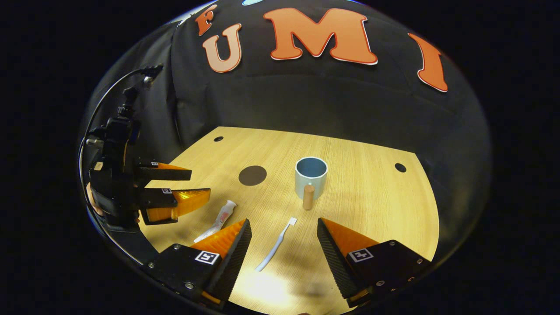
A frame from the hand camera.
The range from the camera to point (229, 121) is 70.6 cm.
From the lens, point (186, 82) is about 50.5 cm away.
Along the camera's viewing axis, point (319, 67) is 34.8 cm out.
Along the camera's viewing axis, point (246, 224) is 12.8 cm out.
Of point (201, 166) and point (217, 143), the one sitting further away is point (217, 143).
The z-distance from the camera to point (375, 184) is 32.8 cm.
